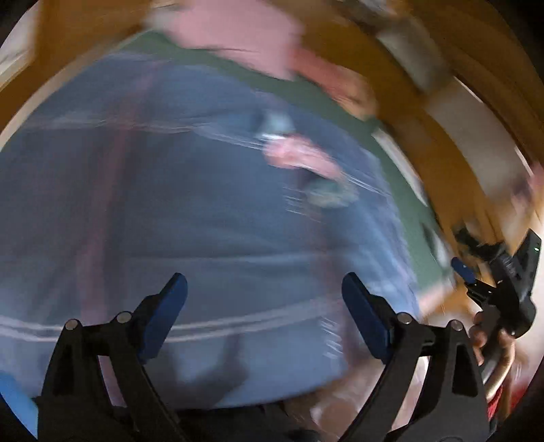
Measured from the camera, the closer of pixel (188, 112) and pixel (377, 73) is pixel (188, 112).
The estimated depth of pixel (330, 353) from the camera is 10 inches.
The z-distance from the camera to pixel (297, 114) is 22 inches.
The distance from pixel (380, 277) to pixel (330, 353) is 9 inches.
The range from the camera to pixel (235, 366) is 8 inches.
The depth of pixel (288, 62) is 29 inches.
